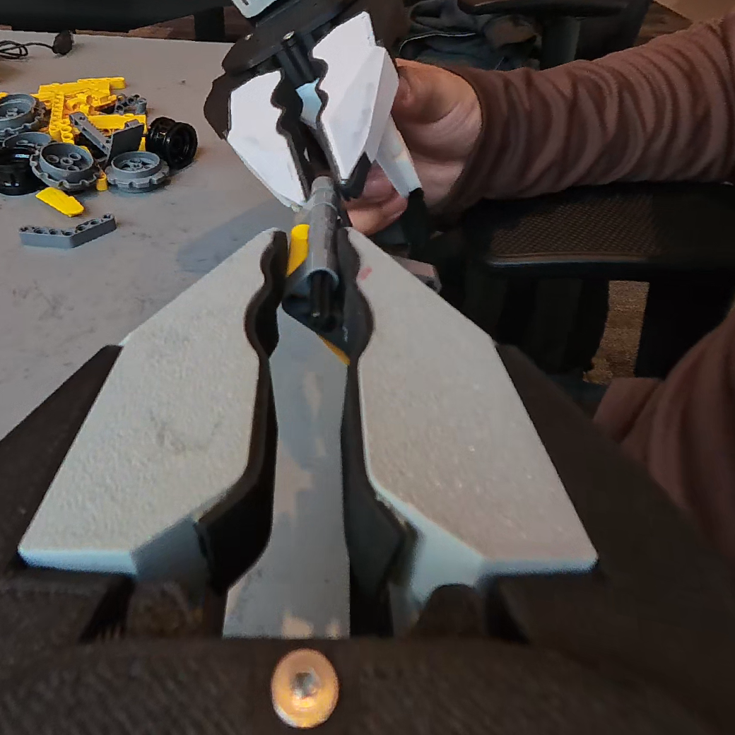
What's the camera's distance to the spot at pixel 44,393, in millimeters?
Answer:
Somewhere near 223 millimeters.
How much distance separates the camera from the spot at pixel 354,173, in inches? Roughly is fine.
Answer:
Around 6 inches.
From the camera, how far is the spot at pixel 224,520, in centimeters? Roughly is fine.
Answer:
It's 7 centimeters away.
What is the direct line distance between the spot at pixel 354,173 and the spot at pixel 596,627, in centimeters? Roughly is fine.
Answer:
About 13 centimeters.
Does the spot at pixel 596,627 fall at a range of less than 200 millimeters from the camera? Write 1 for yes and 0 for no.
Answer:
1
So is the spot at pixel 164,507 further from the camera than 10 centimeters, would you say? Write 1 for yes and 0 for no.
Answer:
0
